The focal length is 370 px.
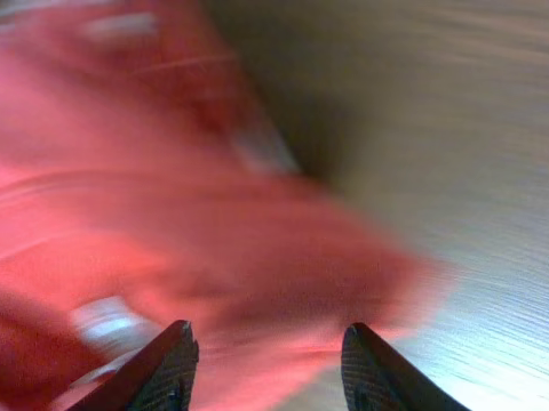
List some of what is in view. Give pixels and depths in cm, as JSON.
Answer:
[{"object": "red cloth", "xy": [134, 228], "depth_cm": 14.1}]

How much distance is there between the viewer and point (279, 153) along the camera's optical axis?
6.33 inches

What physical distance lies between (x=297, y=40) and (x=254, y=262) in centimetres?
9.1

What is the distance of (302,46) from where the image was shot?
0.15 metres

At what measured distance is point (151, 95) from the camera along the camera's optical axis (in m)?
0.14

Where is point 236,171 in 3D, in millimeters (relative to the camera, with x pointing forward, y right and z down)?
(137, -14, -12)

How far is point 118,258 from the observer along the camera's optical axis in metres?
0.15

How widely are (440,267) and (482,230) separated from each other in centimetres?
2.2

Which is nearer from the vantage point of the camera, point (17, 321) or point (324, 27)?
point (324, 27)

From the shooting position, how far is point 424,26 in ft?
0.46

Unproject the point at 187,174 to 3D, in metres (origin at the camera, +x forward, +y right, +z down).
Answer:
(0.135, -0.032, -0.011)

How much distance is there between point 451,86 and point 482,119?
1.7cm

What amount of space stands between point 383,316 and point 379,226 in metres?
0.04

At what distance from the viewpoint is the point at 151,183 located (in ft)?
0.45

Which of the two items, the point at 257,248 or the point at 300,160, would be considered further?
the point at 300,160

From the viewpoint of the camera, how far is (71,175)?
0.14 metres

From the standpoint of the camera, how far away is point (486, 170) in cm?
14.2
